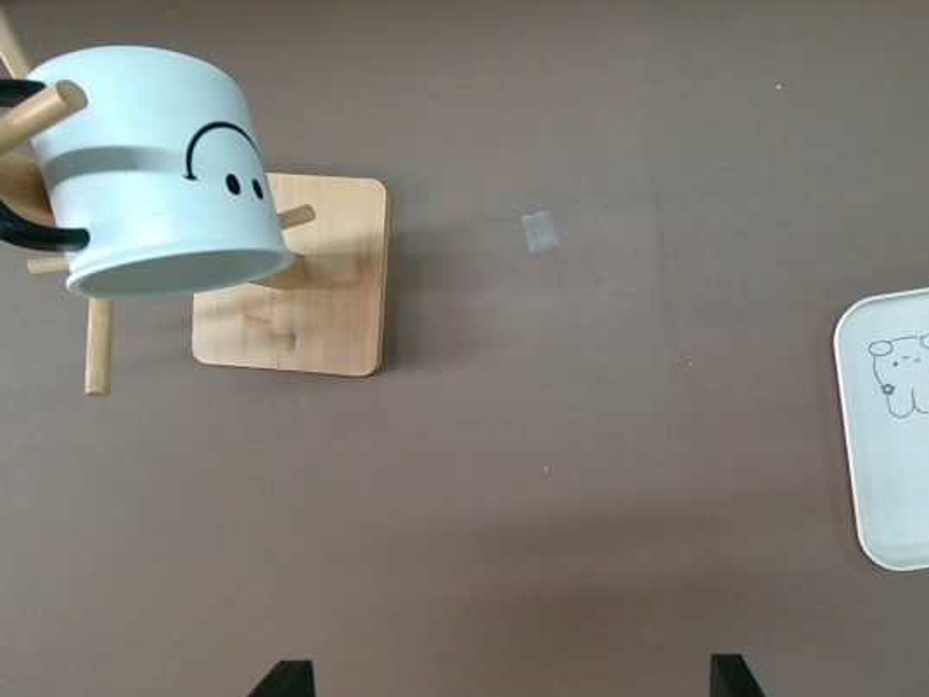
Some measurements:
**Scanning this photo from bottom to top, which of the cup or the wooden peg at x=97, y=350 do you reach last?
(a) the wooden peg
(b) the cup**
b

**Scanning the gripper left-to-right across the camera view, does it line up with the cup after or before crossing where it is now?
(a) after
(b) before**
b

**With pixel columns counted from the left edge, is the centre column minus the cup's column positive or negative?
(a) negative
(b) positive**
b

